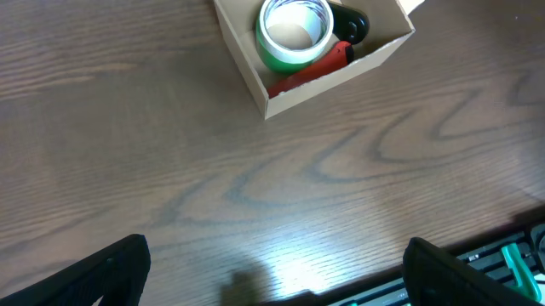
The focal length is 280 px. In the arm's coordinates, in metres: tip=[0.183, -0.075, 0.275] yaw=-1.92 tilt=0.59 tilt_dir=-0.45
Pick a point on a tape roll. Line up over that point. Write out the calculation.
Tape roll: pixel (305, 13)
Going straight down, the gripper lands at: (259, 205)
Error right in the image ≈ 0.055 m
Error up in the image ≈ 0.251 m
Image right, in the arm's axes = (cos(yaw), sin(yaw)) = (cos(-1.92), sin(-1.92)) = (-0.342, -0.940)
Image up, in the arm's axes = (-sin(yaw), cos(yaw)) = (0.940, -0.342)
Move = error right × image right + error up × image up = 0.055 × (-0.342, -0.940) + 0.251 × (0.940, -0.342) = (0.217, -0.138) m
Goal = tip + move = (0.183, -0.075) + (0.217, -0.138) = (0.400, -0.213) m
Distance to move = √(0.217² + (-0.138)²) = 0.257 m
Lined up to begin with (within 0.02 m)? 0.257 ≥ 0.02, so no
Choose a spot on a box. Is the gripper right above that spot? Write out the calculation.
Box: pixel (390, 29)
Going straight down, the gripper lands at: (259, 205)
Error right in the image ≈ 0.158 m
Error up in the image ≈ 0.220 m
Image right, in the arm's axes = (cos(yaw), sin(yaw)) = (cos(-1.92), sin(-1.92)) = (-0.342, -0.940)
Image up, in the arm's axes = (-sin(yaw), cos(yaw)) = (0.940, -0.342)
Move = error right × image right + error up × image up = 0.158 × (-0.342, -0.940) + 0.220 × (0.940, -0.342) = (0.153, -0.224) m
Goal = tip + move = (0.183, -0.075) + (0.153, -0.224) = (0.336, -0.299) m
Distance to move = √(0.153² + (-0.224)²) = 0.271 m
Lined up (within 0.02 m)? 0.271 ≥ 0.02, so no
